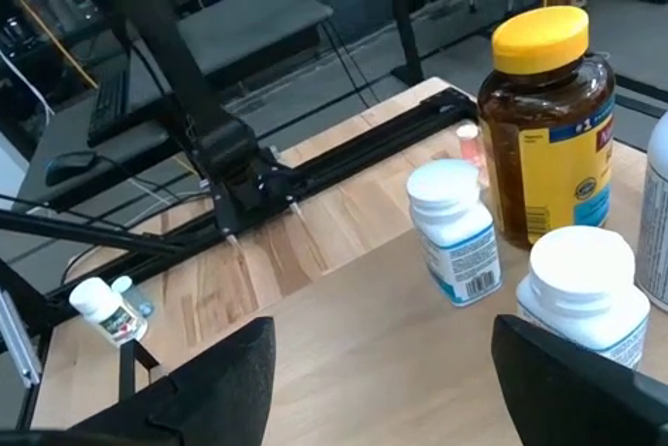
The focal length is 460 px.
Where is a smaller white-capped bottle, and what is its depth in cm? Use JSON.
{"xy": [582, 299], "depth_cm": 18.1}
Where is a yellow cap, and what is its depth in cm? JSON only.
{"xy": [541, 40], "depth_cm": 22.4}
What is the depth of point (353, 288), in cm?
33.7
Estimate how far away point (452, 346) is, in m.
0.274
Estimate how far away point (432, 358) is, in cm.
27.2
